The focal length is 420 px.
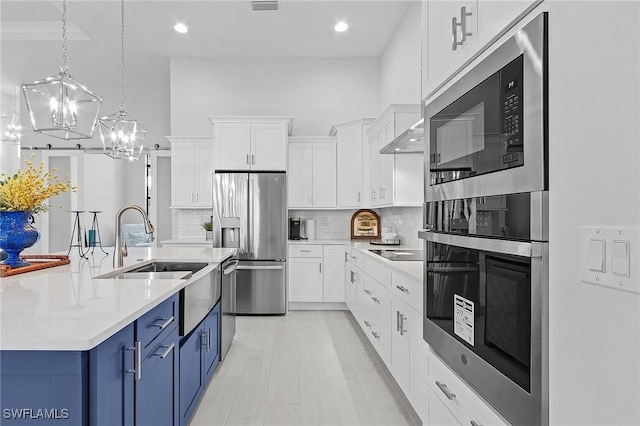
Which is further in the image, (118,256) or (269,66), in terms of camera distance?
(269,66)

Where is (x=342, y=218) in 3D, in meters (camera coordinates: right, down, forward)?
(0.32, 0.08, 5.99)

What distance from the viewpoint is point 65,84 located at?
2.38m

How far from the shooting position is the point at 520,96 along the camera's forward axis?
1.01 metres

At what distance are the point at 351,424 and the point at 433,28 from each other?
2.14 m

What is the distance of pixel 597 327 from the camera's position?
2.60ft

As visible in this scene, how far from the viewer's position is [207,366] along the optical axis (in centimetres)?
287

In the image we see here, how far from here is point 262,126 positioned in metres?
5.30

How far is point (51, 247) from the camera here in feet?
24.1

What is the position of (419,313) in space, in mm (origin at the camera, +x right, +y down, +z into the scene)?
(525, 530, 2238)

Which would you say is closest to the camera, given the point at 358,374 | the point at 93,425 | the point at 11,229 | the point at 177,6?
the point at 93,425

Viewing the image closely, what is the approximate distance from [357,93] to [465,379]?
524 cm

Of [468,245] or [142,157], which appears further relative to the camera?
[142,157]

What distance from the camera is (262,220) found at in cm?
513

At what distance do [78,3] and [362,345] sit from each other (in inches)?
181

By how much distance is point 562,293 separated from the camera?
2.92 feet

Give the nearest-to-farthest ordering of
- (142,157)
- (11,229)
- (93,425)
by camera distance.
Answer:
(93,425) < (11,229) < (142,157)

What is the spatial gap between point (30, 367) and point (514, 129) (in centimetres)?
143

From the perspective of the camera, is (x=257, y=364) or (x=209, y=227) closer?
(x=257, y=364)

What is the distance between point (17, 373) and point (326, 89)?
5.44 meters

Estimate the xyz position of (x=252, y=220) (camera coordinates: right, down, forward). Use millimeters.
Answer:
(-816, 91, 5129)

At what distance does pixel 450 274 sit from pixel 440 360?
0.36m

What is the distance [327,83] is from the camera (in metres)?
6.05
